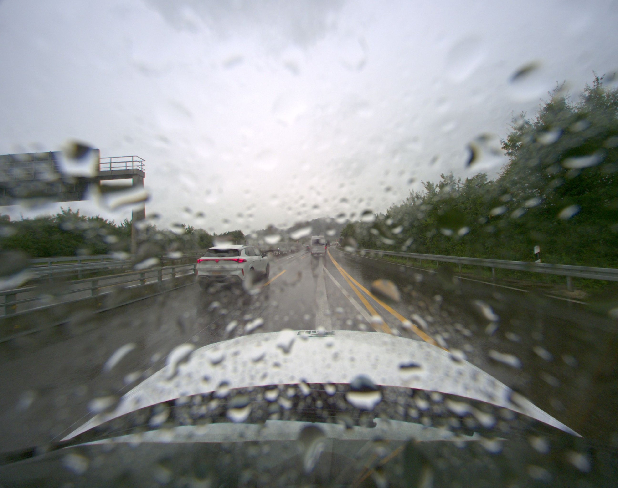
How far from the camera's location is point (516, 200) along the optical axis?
47.8ft

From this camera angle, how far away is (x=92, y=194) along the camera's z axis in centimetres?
1912

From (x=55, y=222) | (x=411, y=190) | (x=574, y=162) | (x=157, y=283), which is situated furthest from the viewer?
(x=55, y=222)

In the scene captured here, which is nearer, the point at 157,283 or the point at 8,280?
the point at 157,283

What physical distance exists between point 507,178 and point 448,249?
6455 mm

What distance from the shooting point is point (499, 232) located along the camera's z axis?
13.3m

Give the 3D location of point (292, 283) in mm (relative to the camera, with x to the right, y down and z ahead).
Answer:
(-789, 1565, 8926)

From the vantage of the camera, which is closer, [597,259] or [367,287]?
[367,287]

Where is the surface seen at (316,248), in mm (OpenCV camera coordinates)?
(320, 665, 27963)

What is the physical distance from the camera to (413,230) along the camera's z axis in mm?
24676

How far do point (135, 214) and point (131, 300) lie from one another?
14699 millimetres

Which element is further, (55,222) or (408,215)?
(55,222)

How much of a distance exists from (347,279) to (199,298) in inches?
216

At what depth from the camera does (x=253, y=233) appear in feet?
24.3

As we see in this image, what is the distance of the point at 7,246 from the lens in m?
28.1

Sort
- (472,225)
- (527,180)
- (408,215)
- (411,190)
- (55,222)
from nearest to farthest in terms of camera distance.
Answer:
(527,180)
(472,225)
(411,190)
(408,215)
(55,222)

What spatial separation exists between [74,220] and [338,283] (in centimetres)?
4812

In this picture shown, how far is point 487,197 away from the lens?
14515mm

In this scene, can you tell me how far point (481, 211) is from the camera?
14.4 metres

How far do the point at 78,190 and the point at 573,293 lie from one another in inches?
1184

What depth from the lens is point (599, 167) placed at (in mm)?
9003

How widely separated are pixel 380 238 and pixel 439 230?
18.7 m

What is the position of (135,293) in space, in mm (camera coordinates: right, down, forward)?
(-5154, 1469, 6705)
